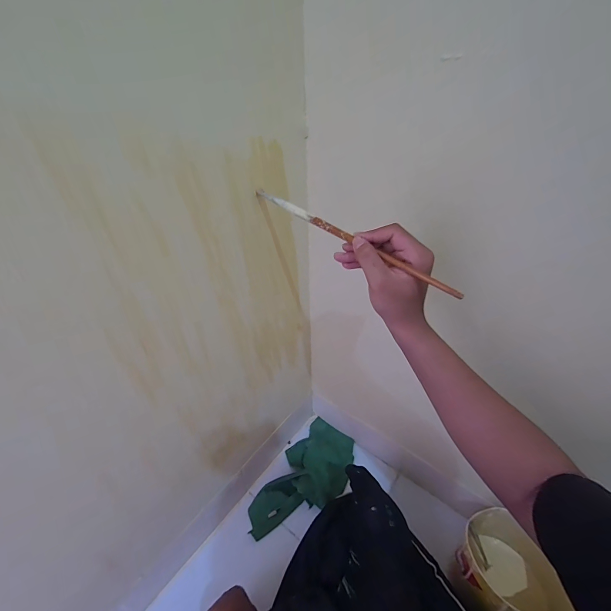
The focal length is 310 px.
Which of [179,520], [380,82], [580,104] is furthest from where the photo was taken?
[179,520]

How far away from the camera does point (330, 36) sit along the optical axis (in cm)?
39.4

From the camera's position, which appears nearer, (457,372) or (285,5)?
(457,372)

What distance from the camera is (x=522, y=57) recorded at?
28.1 centimetres

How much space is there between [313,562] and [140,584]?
311mm

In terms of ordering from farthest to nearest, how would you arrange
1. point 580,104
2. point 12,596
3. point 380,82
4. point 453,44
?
point 12,596, point 380,82, point 453,44, point 580,104

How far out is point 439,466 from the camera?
621mm

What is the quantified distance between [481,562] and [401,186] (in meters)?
0.664

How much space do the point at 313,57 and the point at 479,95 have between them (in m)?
0.227

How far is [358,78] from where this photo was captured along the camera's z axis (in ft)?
1.293

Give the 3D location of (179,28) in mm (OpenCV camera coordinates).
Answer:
(-175, -383, 425)

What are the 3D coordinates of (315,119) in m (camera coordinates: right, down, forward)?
(0.015, -0.274, 0.453)

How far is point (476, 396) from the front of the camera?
35.0 cm

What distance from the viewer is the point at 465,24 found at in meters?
0.309

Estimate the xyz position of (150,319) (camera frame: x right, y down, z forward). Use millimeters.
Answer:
(-190, 17, 375)

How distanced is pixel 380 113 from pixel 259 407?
0.549 metres

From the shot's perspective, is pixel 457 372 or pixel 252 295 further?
pixel 252 295

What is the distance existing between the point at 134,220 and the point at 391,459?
71.7 centimetres

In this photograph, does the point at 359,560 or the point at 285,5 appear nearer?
the point at 285,5

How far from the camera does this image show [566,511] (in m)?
0.294

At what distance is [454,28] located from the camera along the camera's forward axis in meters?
0.317

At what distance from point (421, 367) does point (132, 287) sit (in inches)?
13.71

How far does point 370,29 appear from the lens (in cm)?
36.4
